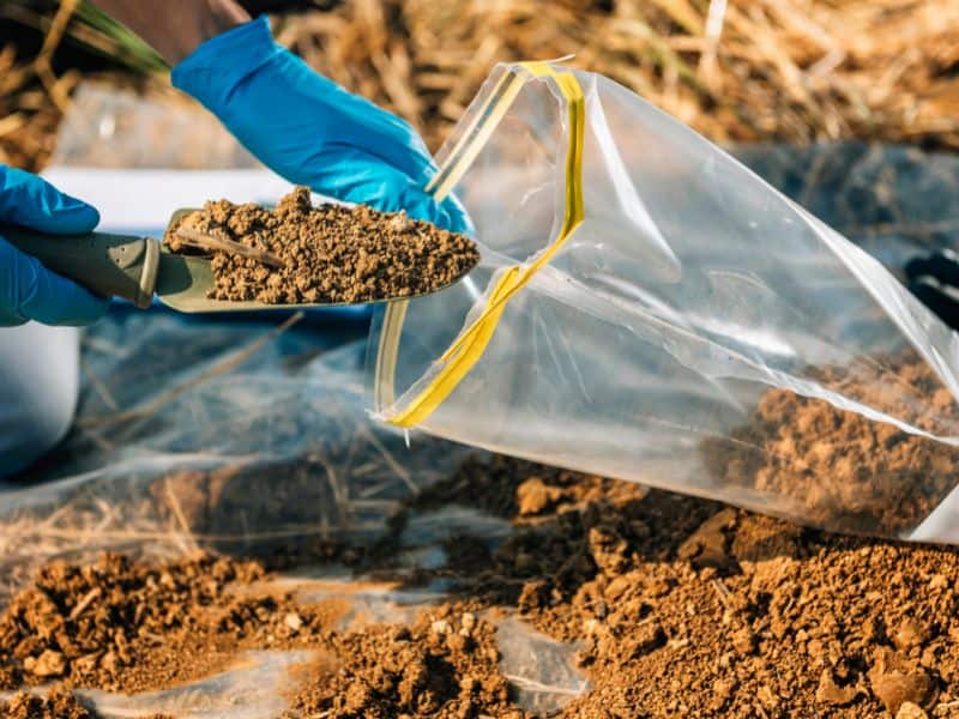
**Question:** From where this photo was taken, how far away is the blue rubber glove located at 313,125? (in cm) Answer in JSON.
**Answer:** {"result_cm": 86.0}

